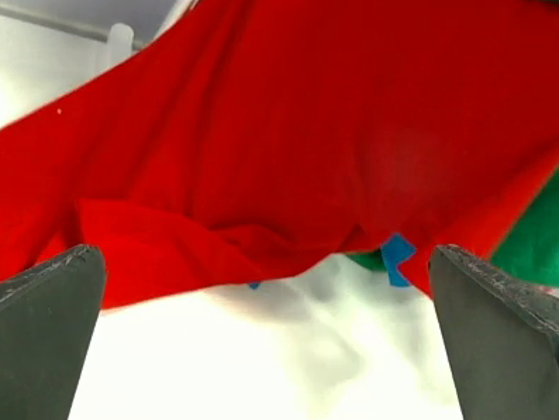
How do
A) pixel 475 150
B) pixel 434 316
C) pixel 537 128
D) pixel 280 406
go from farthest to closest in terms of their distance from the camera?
pixel 434 316, pixel 280 406, pixel 475 150, pixel 537 128

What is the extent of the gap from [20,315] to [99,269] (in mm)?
44

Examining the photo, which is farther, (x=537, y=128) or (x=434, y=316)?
(x=434, y=316)

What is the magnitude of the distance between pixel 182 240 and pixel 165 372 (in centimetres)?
13.1

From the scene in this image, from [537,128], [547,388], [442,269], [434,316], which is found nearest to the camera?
[547,388]

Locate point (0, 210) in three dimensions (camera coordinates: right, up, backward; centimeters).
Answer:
(-24.6, 0.0, -48.7)

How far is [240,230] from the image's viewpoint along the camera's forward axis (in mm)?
581

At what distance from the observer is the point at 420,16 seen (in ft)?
1.49

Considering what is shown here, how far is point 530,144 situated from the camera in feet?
1.39

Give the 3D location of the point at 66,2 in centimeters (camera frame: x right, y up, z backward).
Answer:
(-27.9, 27.3, -71.5)

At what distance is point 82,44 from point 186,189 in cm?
28.9

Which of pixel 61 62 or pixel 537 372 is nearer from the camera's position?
pixel 537 372

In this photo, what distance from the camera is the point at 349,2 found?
48.3 cm

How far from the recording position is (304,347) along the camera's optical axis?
23.53 inches

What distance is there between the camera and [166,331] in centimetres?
51.3

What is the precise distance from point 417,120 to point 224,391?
0.30 m

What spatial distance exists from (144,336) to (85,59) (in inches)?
14.90

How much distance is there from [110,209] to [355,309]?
0.33 meters

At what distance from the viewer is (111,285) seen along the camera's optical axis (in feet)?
1.63

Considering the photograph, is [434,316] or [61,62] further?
[434,316]

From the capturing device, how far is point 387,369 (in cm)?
64.9

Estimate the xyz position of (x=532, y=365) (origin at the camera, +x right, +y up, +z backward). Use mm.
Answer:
(42, -26, -91)

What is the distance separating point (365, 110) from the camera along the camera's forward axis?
0.50 m
